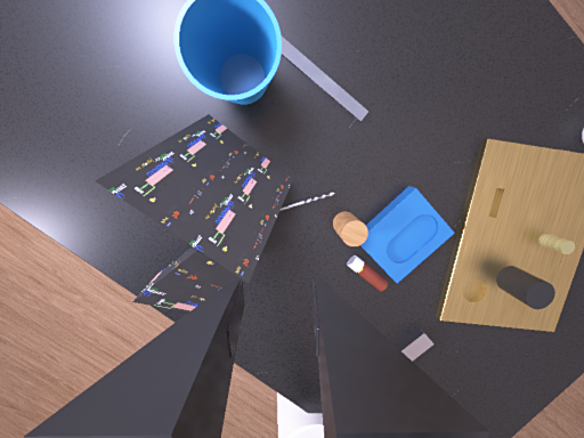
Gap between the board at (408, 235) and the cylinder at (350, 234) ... 6 mm
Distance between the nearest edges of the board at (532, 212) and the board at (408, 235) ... 15 mm
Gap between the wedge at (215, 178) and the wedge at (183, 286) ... 38 mm
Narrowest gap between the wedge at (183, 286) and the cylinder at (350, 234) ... 112 mm
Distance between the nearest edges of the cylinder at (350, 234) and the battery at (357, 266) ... 25 mm
